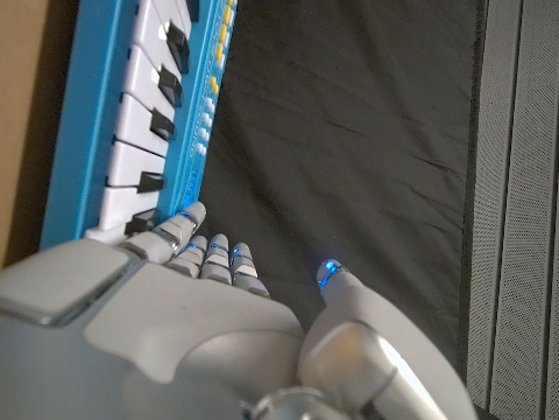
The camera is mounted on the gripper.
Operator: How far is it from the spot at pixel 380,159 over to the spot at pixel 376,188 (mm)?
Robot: 68 mm
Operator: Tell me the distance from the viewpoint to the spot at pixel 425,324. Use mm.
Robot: 614 mm
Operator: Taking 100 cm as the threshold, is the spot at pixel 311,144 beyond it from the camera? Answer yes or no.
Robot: no
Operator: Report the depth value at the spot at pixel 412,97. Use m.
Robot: 0.689 m
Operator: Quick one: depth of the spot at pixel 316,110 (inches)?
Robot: 24.3 in
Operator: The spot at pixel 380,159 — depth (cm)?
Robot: 64.1 cm
